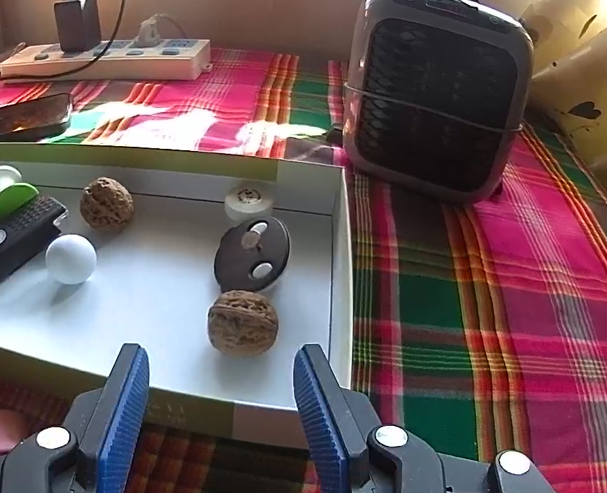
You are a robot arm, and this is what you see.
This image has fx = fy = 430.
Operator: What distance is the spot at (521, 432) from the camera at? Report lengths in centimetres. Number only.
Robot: 16.9
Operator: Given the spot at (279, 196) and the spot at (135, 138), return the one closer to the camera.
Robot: spot at (279, 196)
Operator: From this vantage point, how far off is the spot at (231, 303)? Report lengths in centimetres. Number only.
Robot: 17.2
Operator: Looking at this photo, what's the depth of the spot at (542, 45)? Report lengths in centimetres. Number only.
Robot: 40.6
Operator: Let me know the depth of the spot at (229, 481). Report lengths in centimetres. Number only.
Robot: 14.1
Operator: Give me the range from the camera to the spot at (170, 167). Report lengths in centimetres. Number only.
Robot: 23.9
